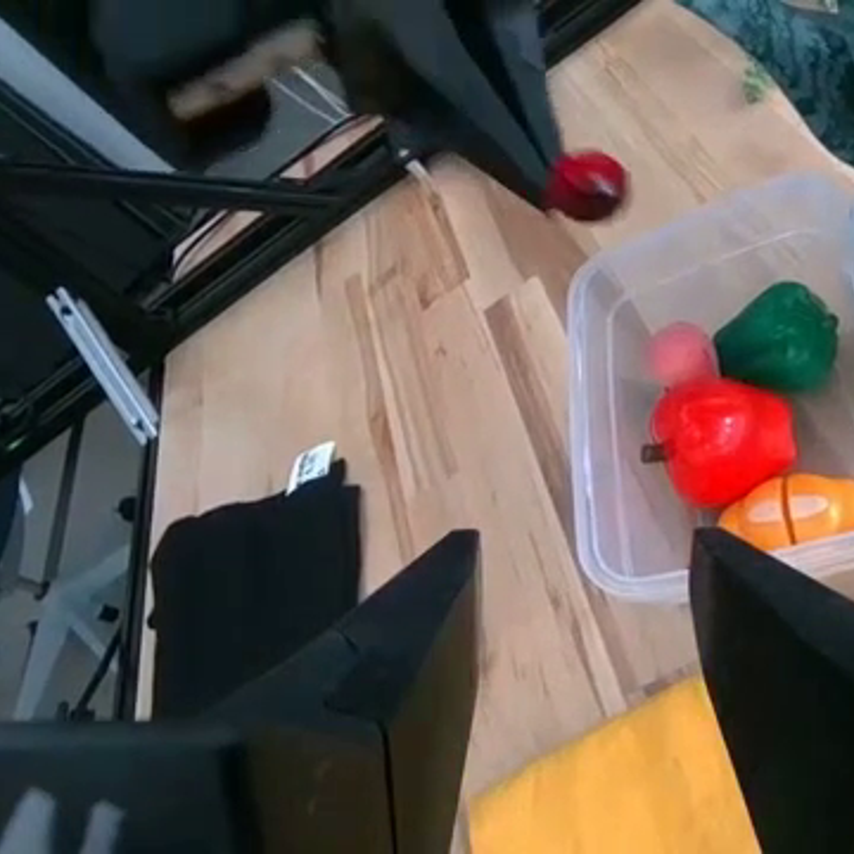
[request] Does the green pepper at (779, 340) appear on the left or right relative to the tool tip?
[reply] The answer is right.
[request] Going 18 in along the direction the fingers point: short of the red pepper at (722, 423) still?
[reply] no
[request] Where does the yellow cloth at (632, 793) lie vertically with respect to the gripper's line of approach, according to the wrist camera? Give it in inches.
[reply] Should be 7.2 in down.
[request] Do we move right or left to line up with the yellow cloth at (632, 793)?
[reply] From what I can see, right.
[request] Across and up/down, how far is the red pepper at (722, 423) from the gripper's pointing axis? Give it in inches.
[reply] Shift 2.8 in right and 2.1 in down.
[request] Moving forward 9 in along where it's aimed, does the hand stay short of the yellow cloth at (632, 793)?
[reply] no
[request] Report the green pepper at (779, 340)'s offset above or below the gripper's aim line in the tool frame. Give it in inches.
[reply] Move 1.0 in down.
